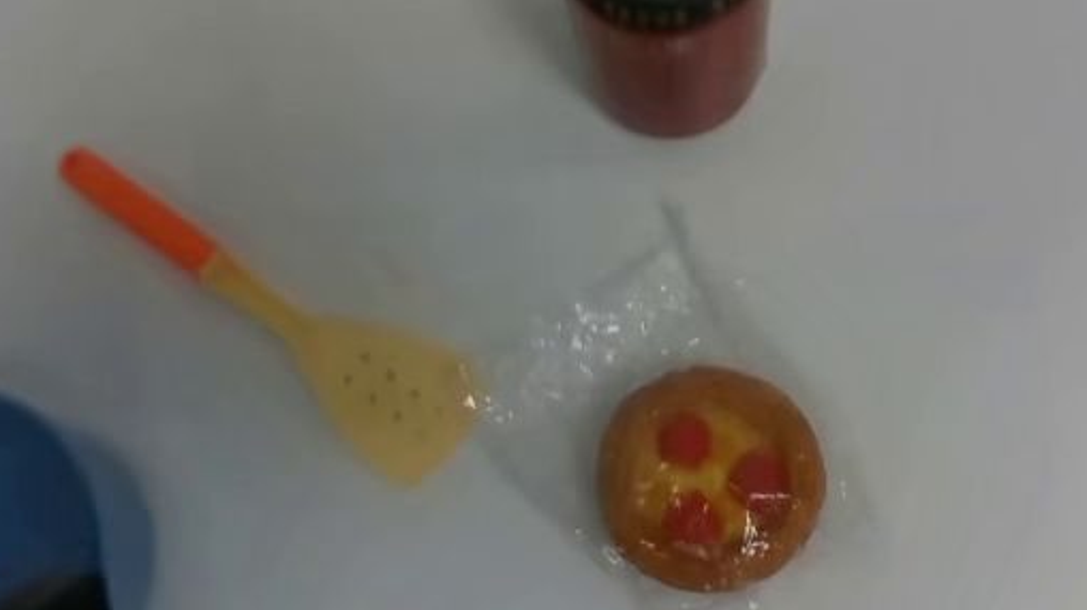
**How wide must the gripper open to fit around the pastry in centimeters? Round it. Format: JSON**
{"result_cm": 7}

